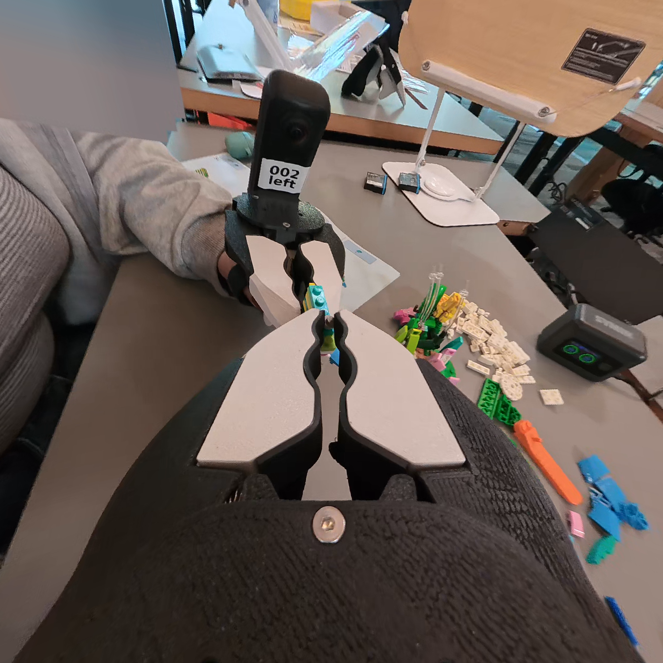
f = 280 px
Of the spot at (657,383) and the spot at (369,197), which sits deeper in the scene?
The spot at (369,197).
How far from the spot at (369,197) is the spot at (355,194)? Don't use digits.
Twenty-five millimetres.
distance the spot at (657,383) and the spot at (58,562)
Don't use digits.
Six hundred one millimetres.
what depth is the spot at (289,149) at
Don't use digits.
Two hundred six millimetres.
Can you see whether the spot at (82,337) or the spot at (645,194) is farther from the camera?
The spot at (645,194).
